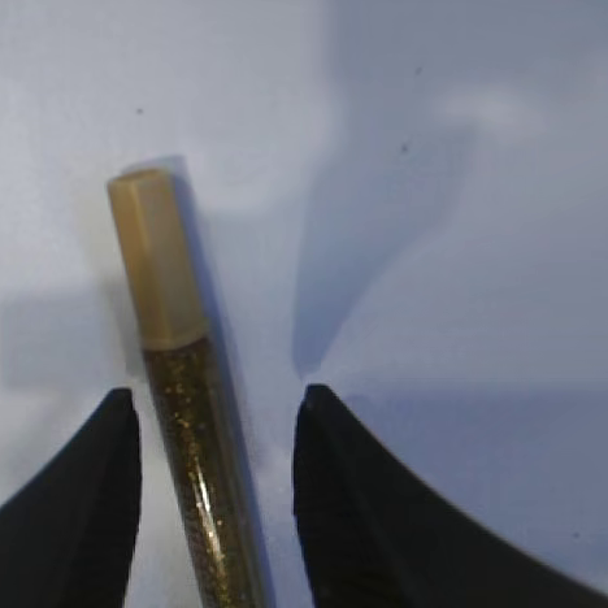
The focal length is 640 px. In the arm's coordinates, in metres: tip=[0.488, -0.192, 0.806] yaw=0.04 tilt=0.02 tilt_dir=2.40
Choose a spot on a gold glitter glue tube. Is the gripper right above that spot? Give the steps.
Gold glitter glue tube: at (185, 415)
Going straight down, the gripper lands at: (213, 395)
Offset right in the picture ≈ -0.006 m
Offset up in the picture ≈ -0.004 m
Picture right, in the arm's axes = (cos(yaw), sin(yaw)) = (cos(0.04), sin(0.04)) = (0.999, 0.040)
Picture up, in the arm's axes = (-sin(yaw), cos(yaw)) = (-0.040, 0.999)
Move = offset right × picture right + offset up × picture up = -0.006 × (0.999, 0.040) + (-0.004) × (-0.040, 0.999) = (-0.006, -0.004) m
Target = tip + move = (0.488, -0.192) + (-0.006, -0.004) = (0.482, -0.196) m
Length of the move = √((-0.006)² + (-0.004)²) = 0.007 m
Lined up (within 0.02 m)? 0.007 < 0.02, so yes
